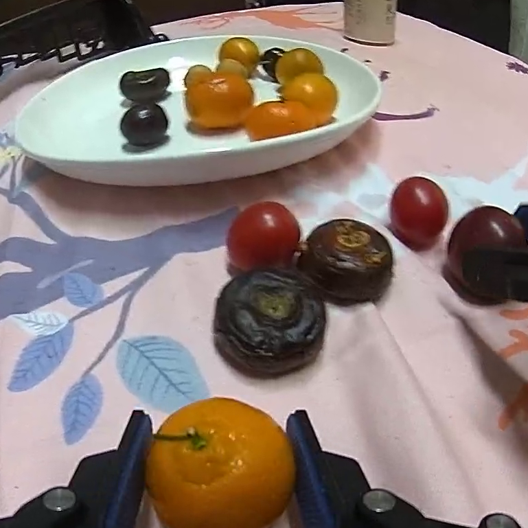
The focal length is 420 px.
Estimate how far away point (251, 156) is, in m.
0.186
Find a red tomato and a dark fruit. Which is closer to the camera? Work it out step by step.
Red tomato: pixel (264, 235), depth ~ 16.7 cm
Dark fruit: pixel (268, 315), depth ~ 14.6 cm
Comparison: 14.6 < 16.7
Closer: dark fruit
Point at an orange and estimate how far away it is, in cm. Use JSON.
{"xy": [218, 467], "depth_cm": 9.5}
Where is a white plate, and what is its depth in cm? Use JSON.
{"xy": [70, 123], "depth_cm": 28.5}
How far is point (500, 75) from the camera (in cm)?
32.9
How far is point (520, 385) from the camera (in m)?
0.133
